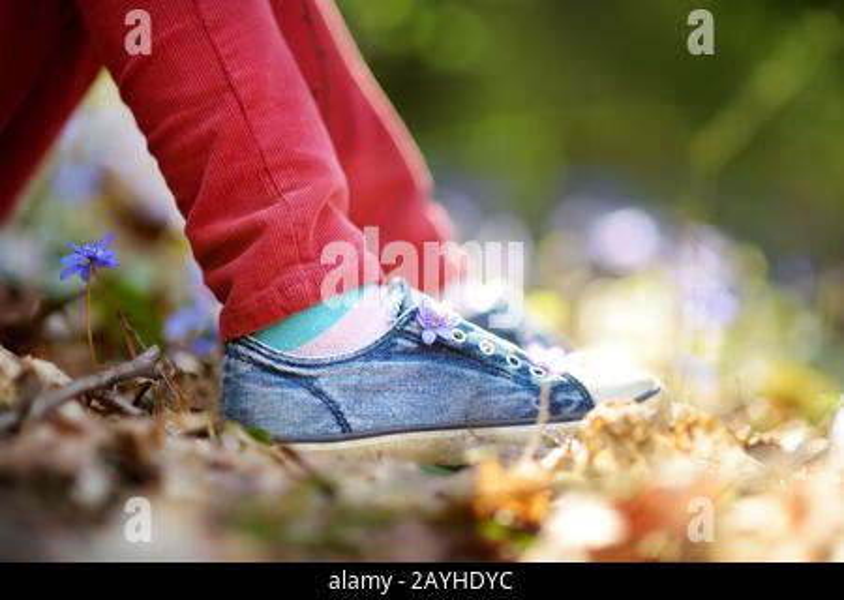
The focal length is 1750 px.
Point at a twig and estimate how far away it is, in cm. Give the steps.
Location: (96, 383)
Opposite edges: (23, 417), (160, 357)
Size in pixels = √((160 − 23)² + (417 − 357)²) = 150 px
Real size ≈ 6.2 cm
Depth = focal length × real size ÷ size in pixels = 1750 × 6.2 ÷ 150 = 72.3 cm
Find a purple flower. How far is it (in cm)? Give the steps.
Location: (89, 259)
Opposite edges: (59, 274), (113, 239)
Size in pixels = √((113 − 59)² + (274 − 239)²) = 64 px
Real size ≈ 3.0 cm
Depth = focal length × real size ÷ size in pixels = 1750 × 3.0 ÷ 64 = 82.0 cm
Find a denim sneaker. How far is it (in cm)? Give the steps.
Location: (411, 390)
Opposite edges: (224, 390), (659, 387)
Size in pixels = √((659 − 224)² + (390 − 387)²) = 435 px
Real size ≈ 19.5 cm
Depth = focal length × real size ÷ size in pixels = 1750 × 19.5 ÷ 435 = 78.4 cm
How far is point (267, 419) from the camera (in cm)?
78.0
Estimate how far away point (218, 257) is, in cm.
78.3
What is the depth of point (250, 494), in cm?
64.4
